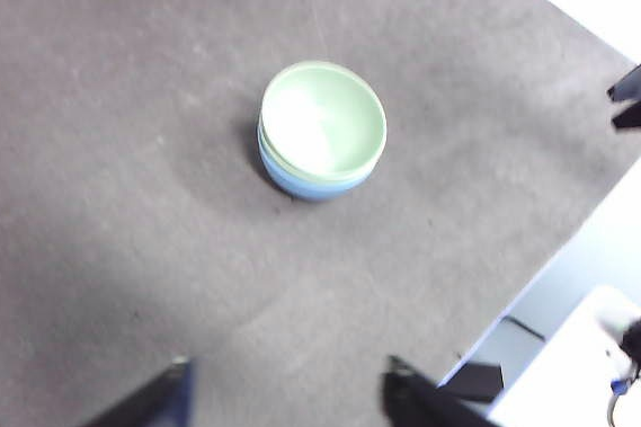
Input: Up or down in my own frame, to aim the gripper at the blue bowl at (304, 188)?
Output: down
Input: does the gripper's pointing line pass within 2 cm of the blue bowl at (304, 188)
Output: no
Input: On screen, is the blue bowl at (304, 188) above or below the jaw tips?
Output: above
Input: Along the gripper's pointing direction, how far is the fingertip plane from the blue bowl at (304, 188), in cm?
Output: 44.1 cm
